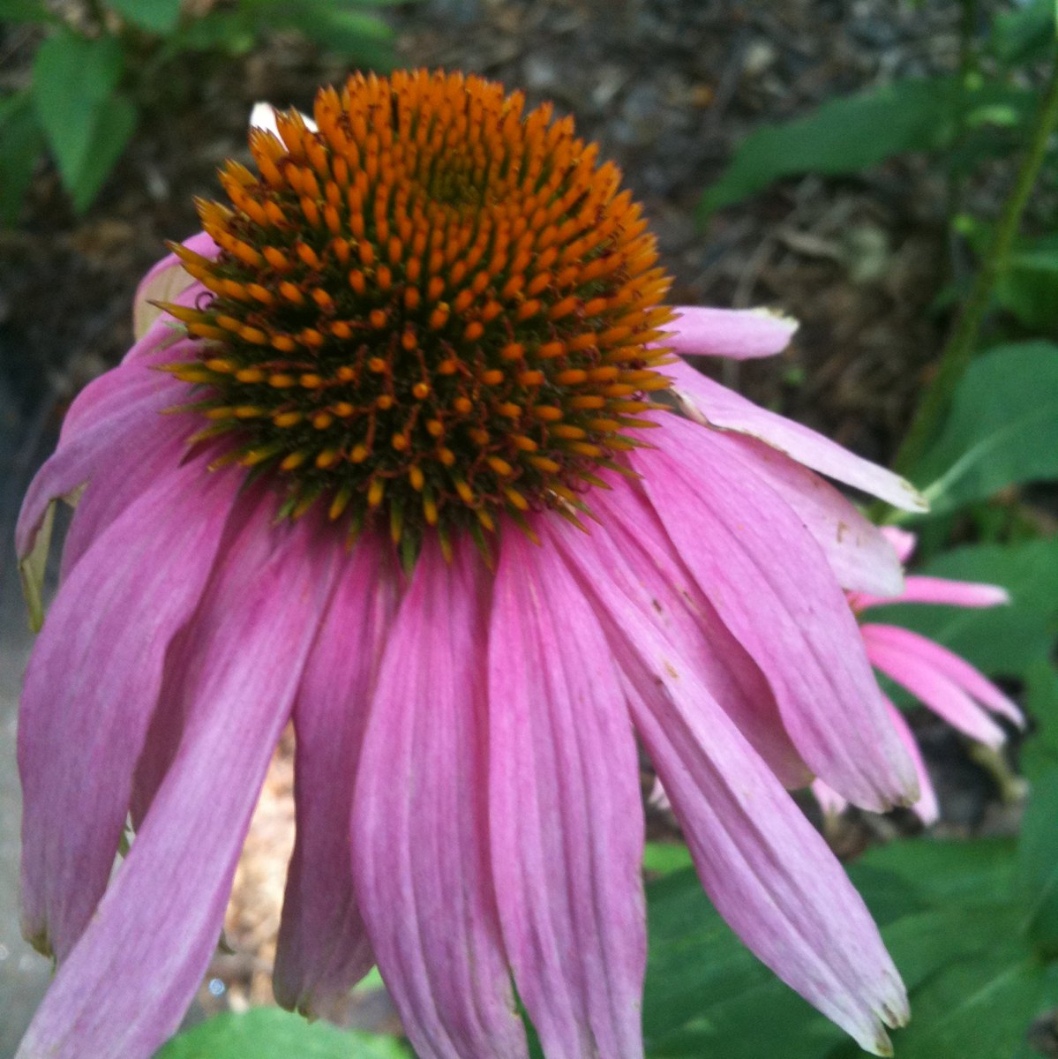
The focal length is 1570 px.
Is the separation between the drooping pink petal at [103, 692] and the camera under 2.1 inches?
No
What depth does the camera see the flower disc floret at, in inches? Just the number.
5.1
the depth at the faded petal at [754, 838], in inches? Just the number.
4.7
So how far is the flower disc floret at [426, 308] from the faded petal at [754, 838], in inches? Just the number.
2.0
Please tell me the depth of the surface at [791, 546] as seen from the camera. (in inches) Just the number.
5.2
Depth estimate for the surface at [367, 307], please. (in inches) Just the number.
5.1
What's the as-the-crow-flies distance from the surface at [791, 546] to the drooping pink petal at [103, 692], in inches? Just the number.
2.2
At what distance from the camera does the surface at [749, 629] appear, in inches? Just the number.
5.0
